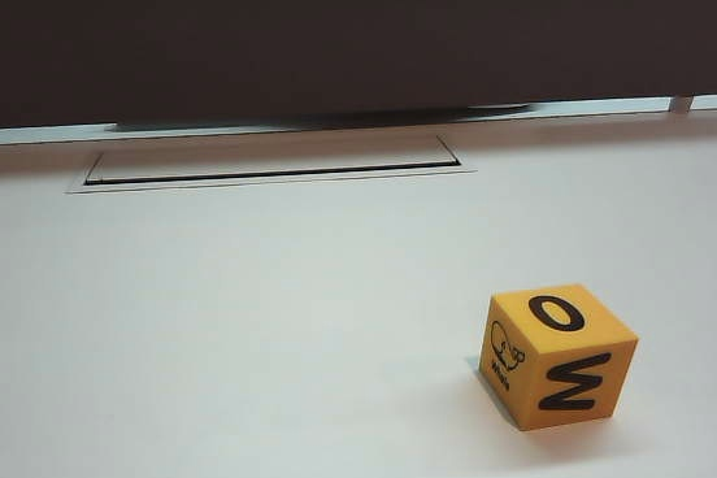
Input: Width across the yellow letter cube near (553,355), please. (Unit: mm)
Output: 78 millimetres
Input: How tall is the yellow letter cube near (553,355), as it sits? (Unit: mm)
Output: 51 millimetres
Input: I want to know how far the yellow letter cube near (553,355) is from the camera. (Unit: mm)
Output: 273 millimetres
